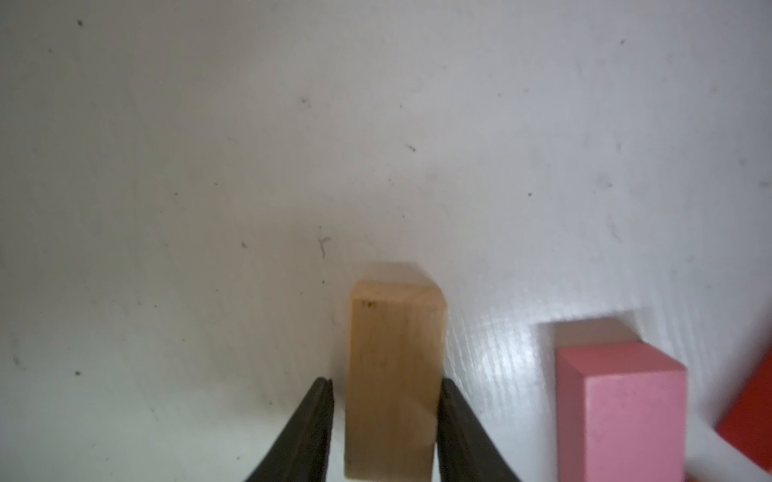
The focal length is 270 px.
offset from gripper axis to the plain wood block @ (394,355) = right 0.00m and up 0.03m
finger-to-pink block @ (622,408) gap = 0.07m
